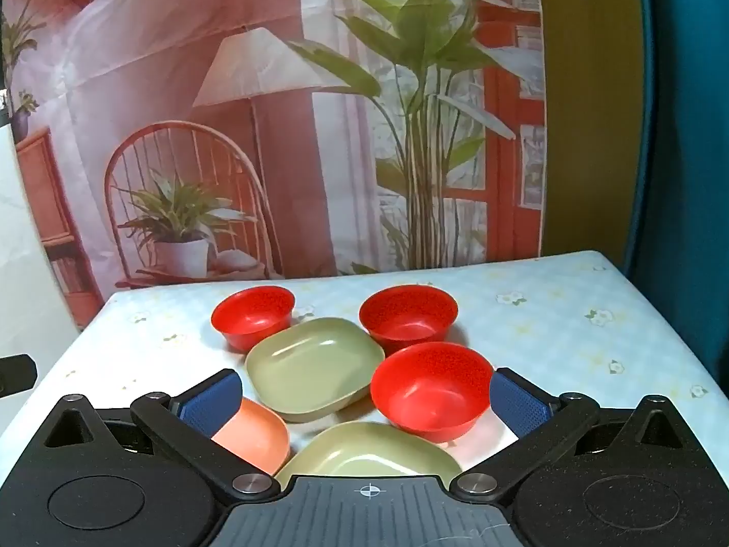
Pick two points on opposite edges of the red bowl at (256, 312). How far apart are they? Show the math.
Real size ≈ 11.2 cm
Opposite edges: (222, 333), (291, 292)
Apparent size = √((291 − 222)² + (333 − 292)²) = 80 px
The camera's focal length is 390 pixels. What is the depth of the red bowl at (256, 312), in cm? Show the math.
Distance = focal length × real size / apparent size = 390 × 11.2 / 80 = 54.6 cm
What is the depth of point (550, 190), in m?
0.62
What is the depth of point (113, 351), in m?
0.52
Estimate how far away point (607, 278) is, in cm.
54.2
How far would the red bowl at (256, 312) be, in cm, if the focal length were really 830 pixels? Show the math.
Distance = focal length × real size / apparent size = 830 × 11.2 / 80 = 116.2 cm
